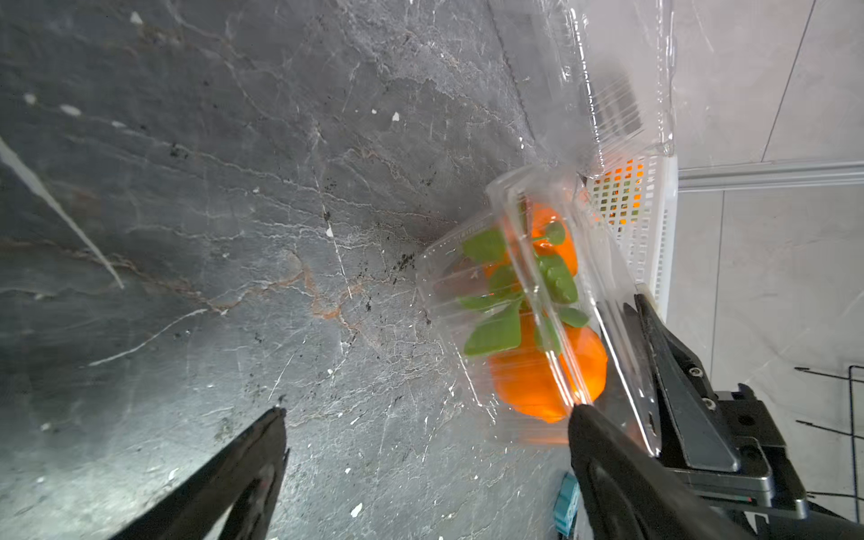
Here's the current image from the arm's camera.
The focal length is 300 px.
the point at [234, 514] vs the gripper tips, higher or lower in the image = lower
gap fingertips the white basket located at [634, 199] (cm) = 43
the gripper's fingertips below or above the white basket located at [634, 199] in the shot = below
